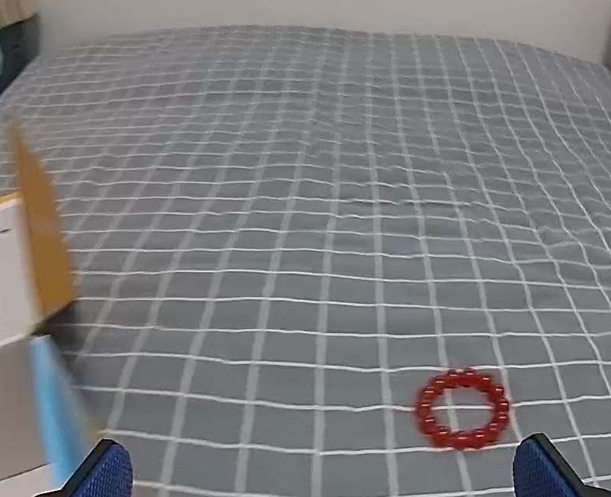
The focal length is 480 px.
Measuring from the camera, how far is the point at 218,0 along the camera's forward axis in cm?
99.6

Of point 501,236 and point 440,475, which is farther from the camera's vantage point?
point 501,236

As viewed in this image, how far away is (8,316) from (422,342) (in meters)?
0.387

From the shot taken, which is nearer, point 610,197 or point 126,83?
point 610,197

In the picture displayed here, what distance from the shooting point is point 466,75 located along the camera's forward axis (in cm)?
86.5

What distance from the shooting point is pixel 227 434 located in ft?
0.992

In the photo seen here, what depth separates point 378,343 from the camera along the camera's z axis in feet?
1.233

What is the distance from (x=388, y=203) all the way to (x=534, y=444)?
47.2 cm

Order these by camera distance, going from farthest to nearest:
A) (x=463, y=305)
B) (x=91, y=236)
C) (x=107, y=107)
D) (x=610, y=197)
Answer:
(x=107, y=107) > (x=610, y=197) > (x=91, y=236) > (x=463, y=305)

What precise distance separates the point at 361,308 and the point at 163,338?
0.171 m

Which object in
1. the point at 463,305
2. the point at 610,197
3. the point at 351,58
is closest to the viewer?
the point at 463,305

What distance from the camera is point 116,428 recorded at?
0.302 metres

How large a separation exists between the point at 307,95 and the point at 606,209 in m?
0.518

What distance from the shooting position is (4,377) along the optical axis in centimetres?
21.7

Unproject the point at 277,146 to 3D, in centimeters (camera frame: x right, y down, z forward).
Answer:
(-4.0, -14.6, 66.9)

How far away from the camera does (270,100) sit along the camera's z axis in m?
0.797

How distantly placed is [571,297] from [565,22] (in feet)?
2.892

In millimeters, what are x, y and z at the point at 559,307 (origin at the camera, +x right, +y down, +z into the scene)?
(248, 51, 414)

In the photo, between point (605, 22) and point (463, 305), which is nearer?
point (463, 305)

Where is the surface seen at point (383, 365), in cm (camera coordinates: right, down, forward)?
(6.1, 9.0, 35.7)

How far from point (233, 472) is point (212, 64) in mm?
807

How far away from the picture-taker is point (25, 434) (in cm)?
24.7

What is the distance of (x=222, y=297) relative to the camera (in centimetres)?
41.9
